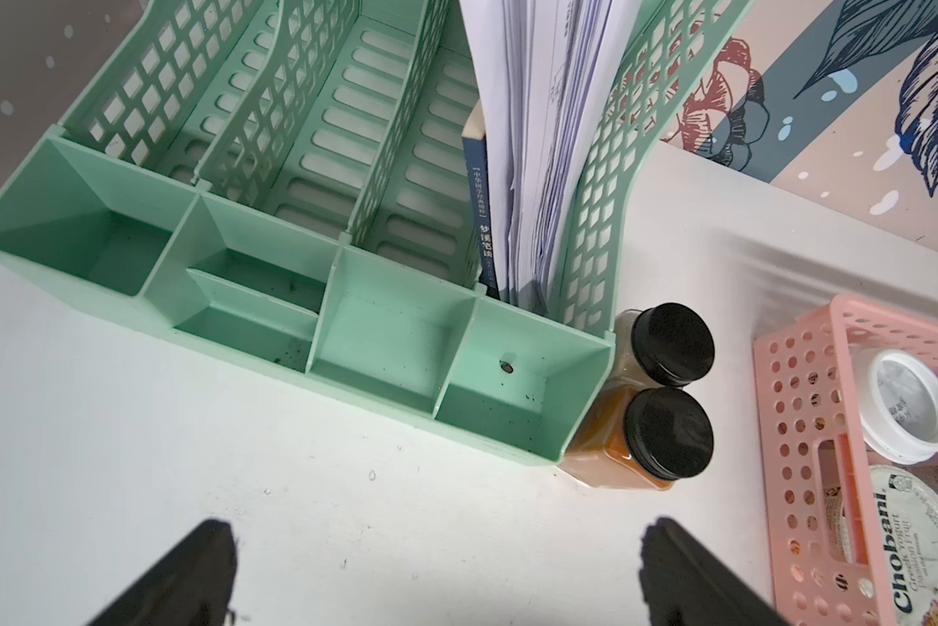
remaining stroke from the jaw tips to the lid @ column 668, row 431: 0.106 m.
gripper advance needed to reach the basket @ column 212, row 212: 0.179 m.
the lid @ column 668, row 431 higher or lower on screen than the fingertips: Higher.
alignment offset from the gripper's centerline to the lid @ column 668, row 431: 0.116 m right, 0.076 m down.
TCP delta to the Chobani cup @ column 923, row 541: 0.310 m right, 0.177 m down, 0.120 m forward.
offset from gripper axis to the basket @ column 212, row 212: 0.128 m left, 0.008 m up.
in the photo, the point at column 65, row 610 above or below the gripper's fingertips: Below.
